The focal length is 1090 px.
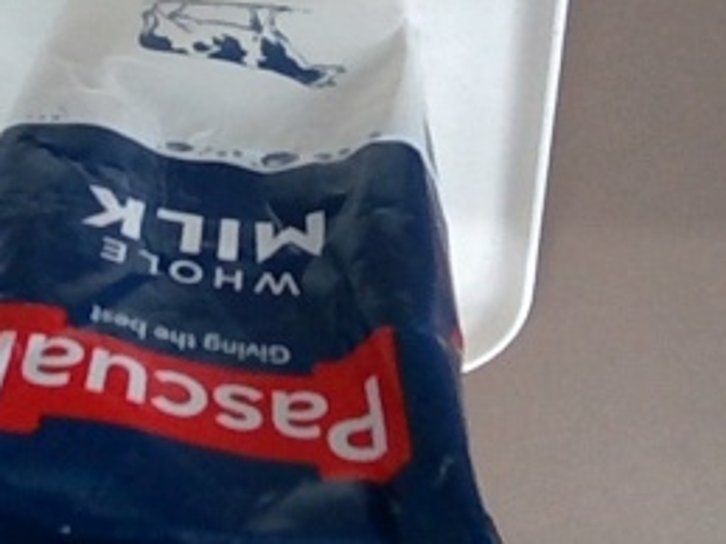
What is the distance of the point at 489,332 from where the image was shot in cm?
34.2

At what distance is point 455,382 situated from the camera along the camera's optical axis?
0.135 meters

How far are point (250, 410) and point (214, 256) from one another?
28 millimetres

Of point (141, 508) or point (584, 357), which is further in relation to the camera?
point (584, 357)

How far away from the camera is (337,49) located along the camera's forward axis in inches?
7.73

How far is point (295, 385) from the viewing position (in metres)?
0.130

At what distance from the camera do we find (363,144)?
0.170 metres

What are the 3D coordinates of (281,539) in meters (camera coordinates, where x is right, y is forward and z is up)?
(-0.009, 0.113, -0.027)

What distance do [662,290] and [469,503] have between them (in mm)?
237

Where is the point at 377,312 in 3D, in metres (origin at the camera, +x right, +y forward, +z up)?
(0.001, 0.139, -0.005)

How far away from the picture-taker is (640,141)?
0.311m

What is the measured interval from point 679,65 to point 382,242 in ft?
0.576

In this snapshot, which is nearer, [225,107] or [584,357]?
[225,107]

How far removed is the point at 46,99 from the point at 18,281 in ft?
0.156

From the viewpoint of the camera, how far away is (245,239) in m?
0.150

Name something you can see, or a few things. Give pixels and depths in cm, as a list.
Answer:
- blue milk carton (175, 402): 12.4 cm

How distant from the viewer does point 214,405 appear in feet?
0.411

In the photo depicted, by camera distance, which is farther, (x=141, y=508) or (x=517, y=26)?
(x=517, y=26)
